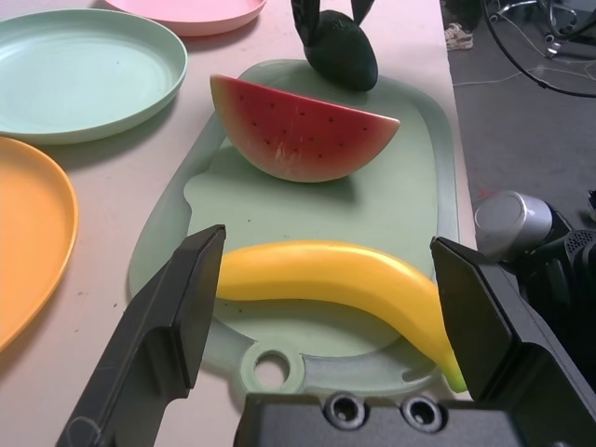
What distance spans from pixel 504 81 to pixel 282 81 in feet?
6.672

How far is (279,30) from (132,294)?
367 mm

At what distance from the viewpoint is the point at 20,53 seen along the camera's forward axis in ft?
1.123

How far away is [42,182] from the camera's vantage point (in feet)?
0.839

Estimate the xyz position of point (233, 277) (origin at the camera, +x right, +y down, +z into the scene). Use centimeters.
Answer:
(-3.6, 2.9, 20.3)

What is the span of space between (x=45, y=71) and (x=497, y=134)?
1.766 metres

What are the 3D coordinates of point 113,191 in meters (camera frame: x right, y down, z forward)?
(-0.135, -0.025, 0.267)

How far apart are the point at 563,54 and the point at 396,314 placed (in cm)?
273.4

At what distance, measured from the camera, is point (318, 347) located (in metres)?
0.205

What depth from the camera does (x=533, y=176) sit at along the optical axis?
1.495m

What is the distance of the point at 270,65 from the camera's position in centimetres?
39.0

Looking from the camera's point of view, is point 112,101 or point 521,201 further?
point 521,201

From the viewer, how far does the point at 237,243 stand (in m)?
0.245

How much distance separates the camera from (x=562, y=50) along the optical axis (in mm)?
2218

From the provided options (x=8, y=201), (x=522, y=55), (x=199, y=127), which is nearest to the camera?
(x=8, y=201)

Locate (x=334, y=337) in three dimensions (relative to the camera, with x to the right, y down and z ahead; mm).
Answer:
(21, 64, 209)

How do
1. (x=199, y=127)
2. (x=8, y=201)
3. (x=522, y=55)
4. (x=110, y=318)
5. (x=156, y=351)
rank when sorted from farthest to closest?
(x=522, y=55) > (x=199, y=127) > (x=8, y=201) > (x=110, y=318) > (x=156, y=351)

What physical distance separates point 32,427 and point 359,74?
0.353 meters

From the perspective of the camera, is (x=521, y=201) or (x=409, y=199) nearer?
(x=409, y=199)

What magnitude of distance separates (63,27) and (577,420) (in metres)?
0.469

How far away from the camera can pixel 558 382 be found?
7.0 centimetres

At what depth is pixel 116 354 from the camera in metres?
0.073

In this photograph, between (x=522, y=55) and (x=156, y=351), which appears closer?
(x=156, y=351)
